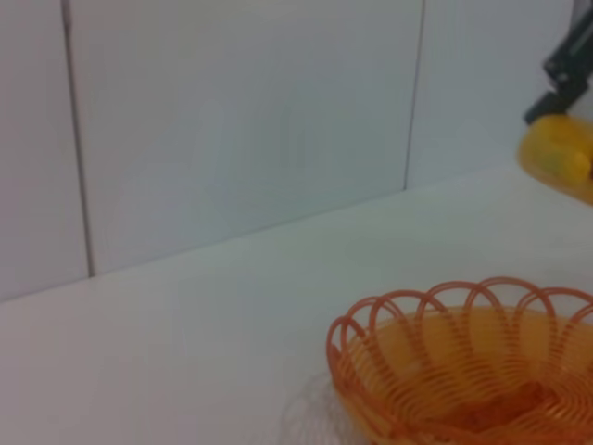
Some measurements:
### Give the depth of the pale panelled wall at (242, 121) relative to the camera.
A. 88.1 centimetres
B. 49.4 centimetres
B

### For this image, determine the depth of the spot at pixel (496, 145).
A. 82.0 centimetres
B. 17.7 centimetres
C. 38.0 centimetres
A

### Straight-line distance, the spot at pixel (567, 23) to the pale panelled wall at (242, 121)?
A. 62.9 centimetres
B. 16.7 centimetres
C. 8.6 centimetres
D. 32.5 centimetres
A

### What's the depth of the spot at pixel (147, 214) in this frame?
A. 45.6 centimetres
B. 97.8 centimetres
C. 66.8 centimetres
A

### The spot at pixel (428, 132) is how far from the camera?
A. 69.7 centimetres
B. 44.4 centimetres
A

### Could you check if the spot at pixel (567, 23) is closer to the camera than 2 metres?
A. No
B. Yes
B

